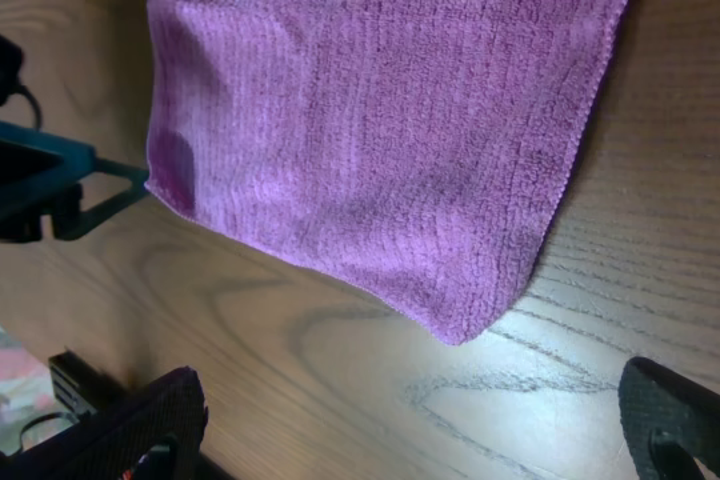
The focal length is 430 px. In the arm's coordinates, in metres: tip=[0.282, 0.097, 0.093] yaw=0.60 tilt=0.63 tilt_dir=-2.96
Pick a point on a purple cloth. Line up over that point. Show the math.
Purple cloth: pixel (368, 122)
Going straight down, the gripper lands at: (543, 280)
Offset right in the image ≈ -0.092 m
Offset up in the image ≈ 0.069 m
Image right, in the arm's axes = (cos(yaw), sin(yaw)) = (cos(0.60), sin(0.60)) = (0.825, 0.565)
Image up, in the arm's axes = (-sin(yaw), cos(yaw)) = (-0.565, 0.825)
Move = offset right · image right + offset up · image up = -0.092 · (0.825, 0.565) + 0.069 · (-0.565, 0.825) = (-0.115, 0.005) m
Goal = tip + move = (0.282, 0.097) + (-0.115, 0.005) = (0.167, 0.102) m
Length of the move = √((-0.115)² + 0.005²) = 0.115 m
Lined up to begin with (within 0.02 m)? 0.115 ≥ 0.02, so no
